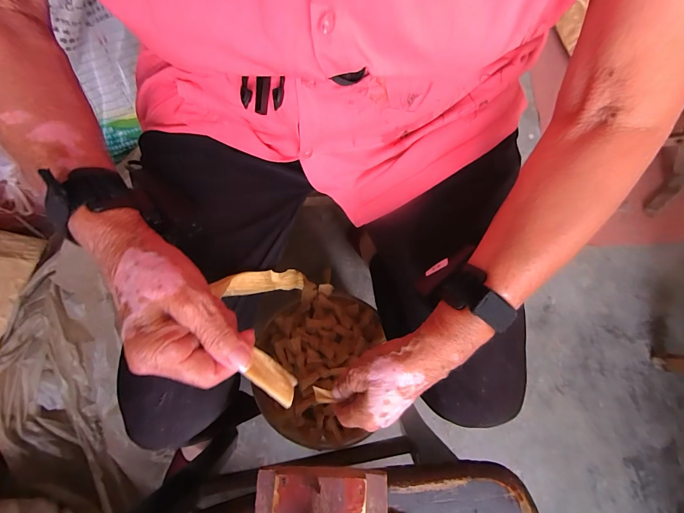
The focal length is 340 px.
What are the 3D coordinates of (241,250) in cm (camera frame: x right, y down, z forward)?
(-9.9, -0.5, 33.2)

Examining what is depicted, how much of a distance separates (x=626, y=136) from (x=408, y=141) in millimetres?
169

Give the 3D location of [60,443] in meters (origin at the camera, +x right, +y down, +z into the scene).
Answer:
(-0.561, 0.373, 0.672)

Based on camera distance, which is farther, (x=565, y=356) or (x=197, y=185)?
(x=565, y=356)

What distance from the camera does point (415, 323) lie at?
351 mm

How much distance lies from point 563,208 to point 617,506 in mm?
839

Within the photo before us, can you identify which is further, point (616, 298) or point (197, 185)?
point (616, 298)

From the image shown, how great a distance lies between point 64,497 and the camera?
66.2 cm

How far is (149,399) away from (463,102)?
15.41 inches

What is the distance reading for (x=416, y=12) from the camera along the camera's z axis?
0.643ft

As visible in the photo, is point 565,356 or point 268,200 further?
point 565,356

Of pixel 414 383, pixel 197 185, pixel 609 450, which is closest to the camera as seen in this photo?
pixel 414 383

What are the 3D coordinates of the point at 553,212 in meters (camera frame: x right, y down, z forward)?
(0.144, -0.030, 0.230)

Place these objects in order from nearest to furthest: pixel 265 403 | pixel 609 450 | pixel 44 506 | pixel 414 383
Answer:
pixel 414 383, pixel 265 403, pixel 44 506, pixel 609 450

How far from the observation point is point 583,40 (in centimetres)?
22.6

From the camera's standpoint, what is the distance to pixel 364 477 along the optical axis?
0.306 meters

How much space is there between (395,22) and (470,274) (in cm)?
17.7

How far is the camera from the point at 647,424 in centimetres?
72.1

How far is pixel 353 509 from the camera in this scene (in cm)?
29.6

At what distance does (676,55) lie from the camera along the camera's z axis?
18.5cm

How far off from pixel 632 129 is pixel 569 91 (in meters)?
0.052

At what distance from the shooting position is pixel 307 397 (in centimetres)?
49.5

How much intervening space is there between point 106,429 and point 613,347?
1031mm
